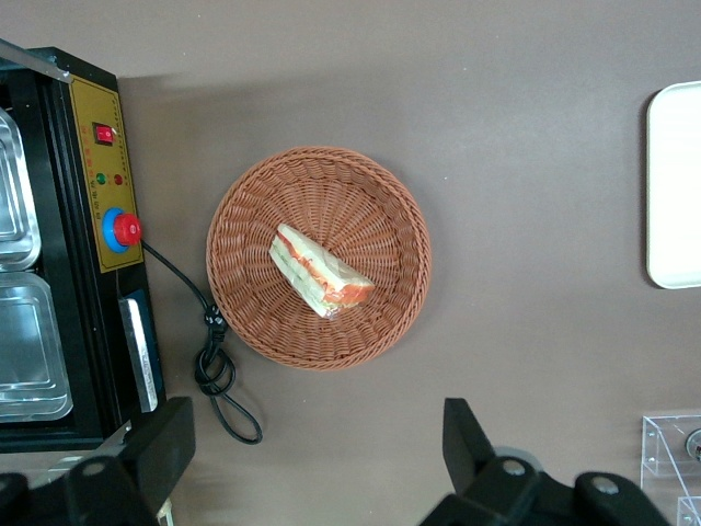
Q: camera to the spot at pixel (387, 265) distance pls
I need it in cm. Roughly is fine.
A: The camera sees the spot at pixel (387, 265) at a depth of 58 centimeters.
Q: distance from the spot at pixel (342, 223) to the spot at pixel (387, 265)? I need it in cm. Roughly is fine.
A: The spot at pixel (342, 223) and the spot at pixel (387, 265) are 8 centimeters apart.
Q: Can you tell me whether the spot at pixel (441, 507) or the spot at pixel (342, 223) is closer to the camera?
A: The spot at pixel (441, 507) and the spot at pixel (342, 223) differ in depth, and the closer of them is the spot at pixel (441, 507).
